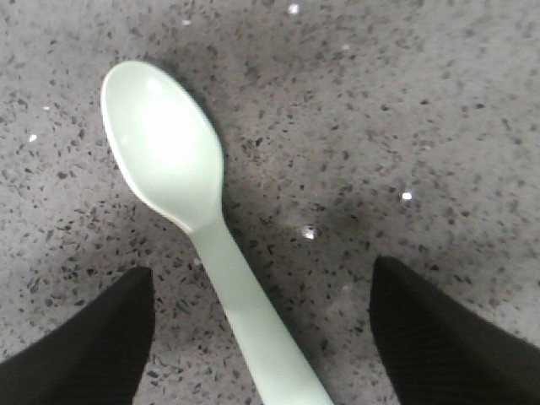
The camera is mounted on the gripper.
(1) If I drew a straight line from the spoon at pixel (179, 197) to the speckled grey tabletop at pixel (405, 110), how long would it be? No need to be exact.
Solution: 8 cm.
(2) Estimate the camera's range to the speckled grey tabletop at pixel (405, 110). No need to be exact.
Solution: 15 cm.
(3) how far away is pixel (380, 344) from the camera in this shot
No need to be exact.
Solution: 12 cm.
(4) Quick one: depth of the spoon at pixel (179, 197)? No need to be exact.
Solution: 14 cm.
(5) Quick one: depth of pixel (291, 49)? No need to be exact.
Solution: 15 cm.
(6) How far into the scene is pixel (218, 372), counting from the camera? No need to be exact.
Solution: 15 cm.
